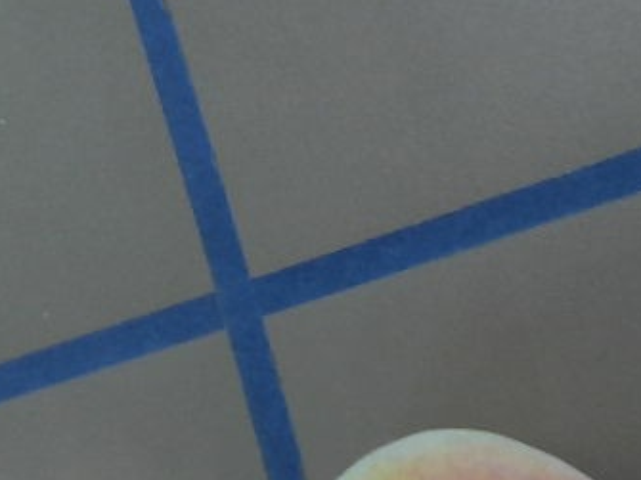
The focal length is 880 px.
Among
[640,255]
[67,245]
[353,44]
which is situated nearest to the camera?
[640,255]

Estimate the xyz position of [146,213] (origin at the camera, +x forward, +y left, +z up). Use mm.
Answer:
(239, 46, 7)

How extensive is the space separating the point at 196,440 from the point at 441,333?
69 millimetres

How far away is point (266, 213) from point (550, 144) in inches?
2.89

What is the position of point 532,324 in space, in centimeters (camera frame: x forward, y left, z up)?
(20.7, -5.0, -2.0)

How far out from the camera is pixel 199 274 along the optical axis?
233 mm

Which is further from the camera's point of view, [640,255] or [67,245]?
[67,245]

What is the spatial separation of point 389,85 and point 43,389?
0.123 meters

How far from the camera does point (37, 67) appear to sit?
251 mm

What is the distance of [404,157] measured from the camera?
21.8cm

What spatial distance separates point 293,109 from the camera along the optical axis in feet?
0.746

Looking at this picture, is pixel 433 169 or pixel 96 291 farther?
pixel 96 291

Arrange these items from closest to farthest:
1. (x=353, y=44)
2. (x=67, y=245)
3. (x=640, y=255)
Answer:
(x=640, y=255), (x=353, y=44), (x=67, y=245)

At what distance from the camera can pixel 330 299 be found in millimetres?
222

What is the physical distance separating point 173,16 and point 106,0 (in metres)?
0.021

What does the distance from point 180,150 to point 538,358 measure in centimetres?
10.7

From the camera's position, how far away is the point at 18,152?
0.823 ft

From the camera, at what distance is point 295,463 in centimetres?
22.3

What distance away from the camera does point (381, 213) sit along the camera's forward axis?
21.9cm

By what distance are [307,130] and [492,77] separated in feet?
0.161

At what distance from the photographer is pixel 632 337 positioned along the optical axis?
0.656 feet

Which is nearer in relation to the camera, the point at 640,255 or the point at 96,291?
the point at 640,255

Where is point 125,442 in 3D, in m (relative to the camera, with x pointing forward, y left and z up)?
(0.238, 0.050, -0.053)
